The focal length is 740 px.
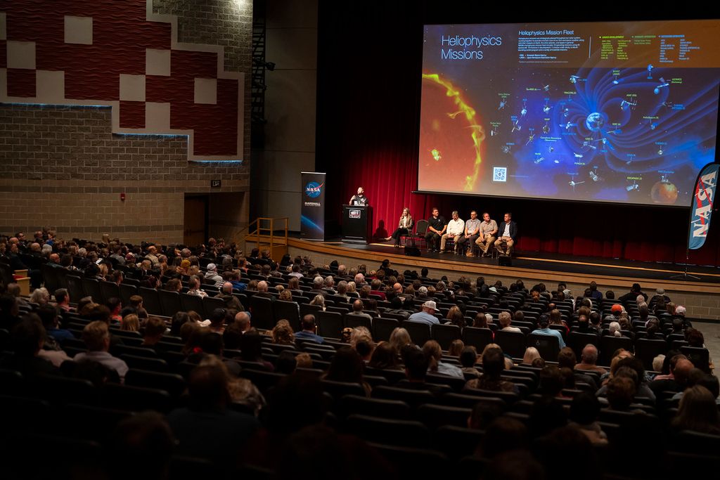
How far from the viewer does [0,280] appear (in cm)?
934

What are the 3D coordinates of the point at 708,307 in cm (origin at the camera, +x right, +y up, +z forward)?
(648, -125, 1383)

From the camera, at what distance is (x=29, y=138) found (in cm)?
1638

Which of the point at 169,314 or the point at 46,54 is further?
the point at 46,54

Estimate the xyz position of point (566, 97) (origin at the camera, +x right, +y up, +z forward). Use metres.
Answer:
(4.50, 3.11, 16.23)

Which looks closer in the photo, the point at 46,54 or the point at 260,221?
the point at 46,54

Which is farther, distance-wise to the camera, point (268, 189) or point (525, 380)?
point (268, 189)

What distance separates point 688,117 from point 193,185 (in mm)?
11222

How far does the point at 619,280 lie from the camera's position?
1424 centimetres

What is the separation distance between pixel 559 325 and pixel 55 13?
1316 centimetres

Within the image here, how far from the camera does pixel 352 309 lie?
9.30 metres

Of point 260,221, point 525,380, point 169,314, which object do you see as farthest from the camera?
point 260,221

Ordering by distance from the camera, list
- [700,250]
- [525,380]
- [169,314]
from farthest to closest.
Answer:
[700,250] > [169,314] > [525,380]

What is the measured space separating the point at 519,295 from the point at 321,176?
7.08 m

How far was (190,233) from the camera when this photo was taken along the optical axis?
63.9 ft

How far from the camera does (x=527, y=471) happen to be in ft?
6.91

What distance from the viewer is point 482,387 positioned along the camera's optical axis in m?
5.16

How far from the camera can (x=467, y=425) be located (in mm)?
4191

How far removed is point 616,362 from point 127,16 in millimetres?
14473

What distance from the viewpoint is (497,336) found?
8.46 m

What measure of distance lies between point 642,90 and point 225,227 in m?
10.6

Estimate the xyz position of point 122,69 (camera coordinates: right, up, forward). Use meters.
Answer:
(-5.41, 3.89, 16.95)

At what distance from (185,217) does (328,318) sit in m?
11.4
